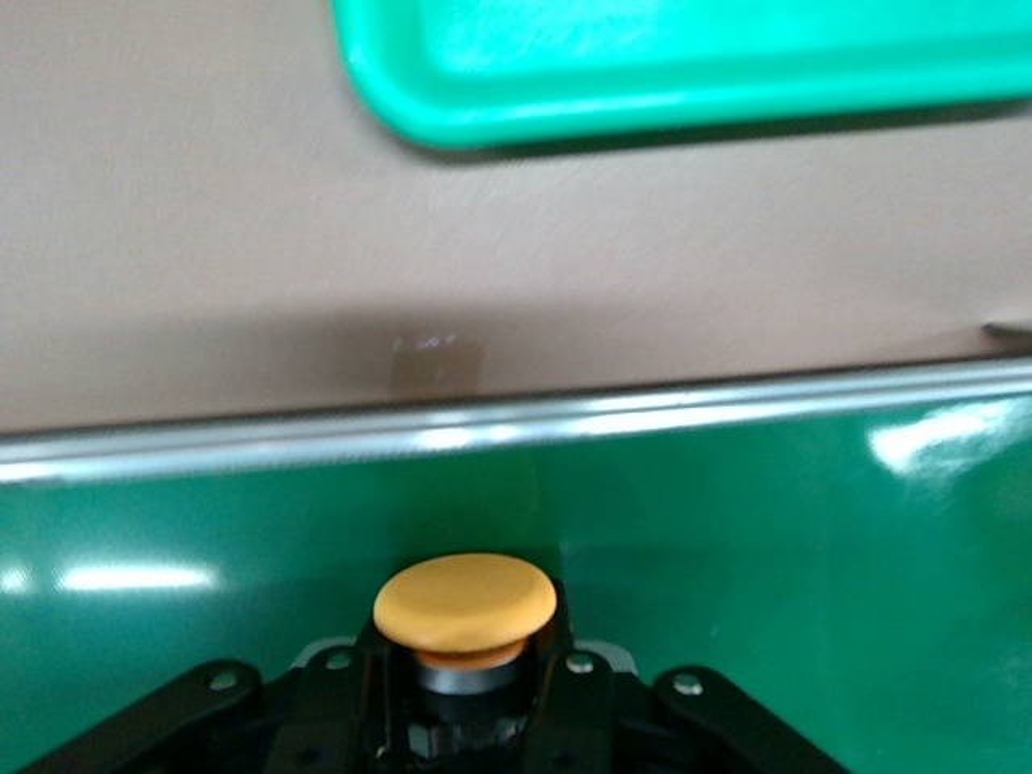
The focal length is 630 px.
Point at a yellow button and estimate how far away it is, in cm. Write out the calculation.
Position in the image: (463, 603)
Edge pixels: (374, 603), (555, 603)
Size in pixels = 555 - 374 = 181 px
True size: about 3.8 cm
Distance from the camera = focal length * true size / size in pixels = 630 * 3.8 / 181 = 13.2 cm
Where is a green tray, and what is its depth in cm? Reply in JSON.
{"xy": [460, 73], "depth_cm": 18.6}
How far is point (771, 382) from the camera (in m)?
0.162
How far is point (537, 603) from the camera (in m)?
0.130
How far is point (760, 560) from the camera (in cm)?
15.3
